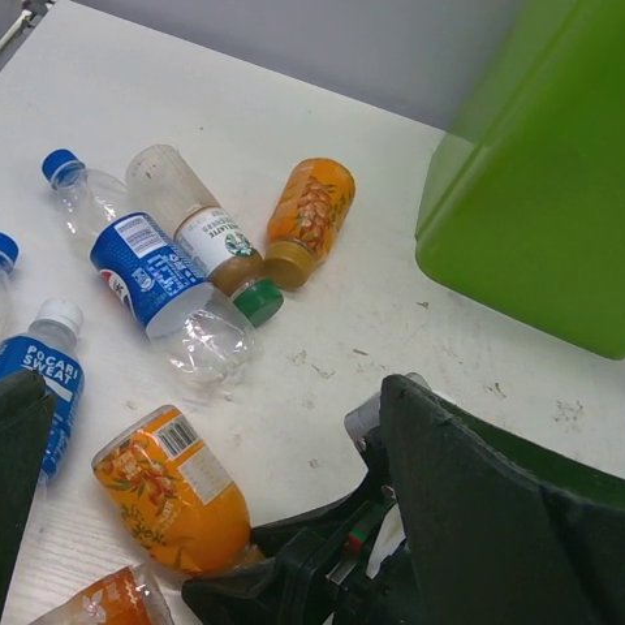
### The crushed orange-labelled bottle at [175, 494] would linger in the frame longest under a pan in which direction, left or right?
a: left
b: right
a

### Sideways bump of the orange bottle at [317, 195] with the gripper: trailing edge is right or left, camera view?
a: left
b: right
a

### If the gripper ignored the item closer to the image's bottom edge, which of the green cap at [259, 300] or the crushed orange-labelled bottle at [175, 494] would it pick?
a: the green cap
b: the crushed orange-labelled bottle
a

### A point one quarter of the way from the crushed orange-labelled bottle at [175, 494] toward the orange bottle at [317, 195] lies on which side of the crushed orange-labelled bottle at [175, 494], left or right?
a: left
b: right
b

